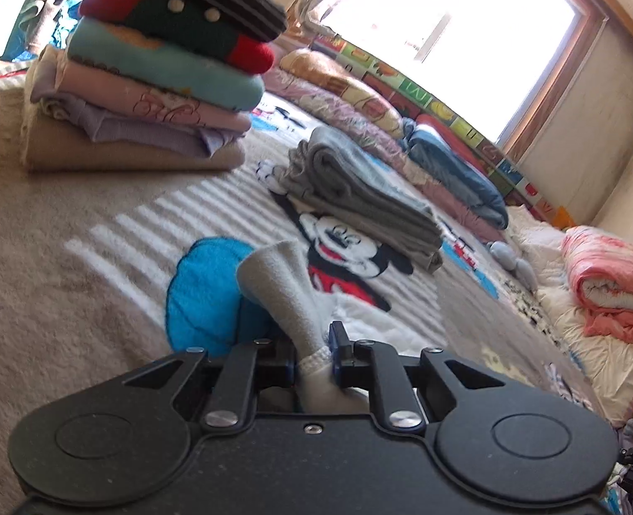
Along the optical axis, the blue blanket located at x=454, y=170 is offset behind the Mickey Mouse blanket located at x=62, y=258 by 38.9 inches.
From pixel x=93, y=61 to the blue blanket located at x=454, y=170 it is 48.0 inches.
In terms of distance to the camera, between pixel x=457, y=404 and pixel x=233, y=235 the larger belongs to pixel x=233, y=235.
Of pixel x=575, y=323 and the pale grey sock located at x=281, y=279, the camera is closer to the pale grey sock located at x=281, y=279.
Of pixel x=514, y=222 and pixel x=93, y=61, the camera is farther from pixel x=514, y=222.
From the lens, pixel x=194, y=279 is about 7.1 inches away.
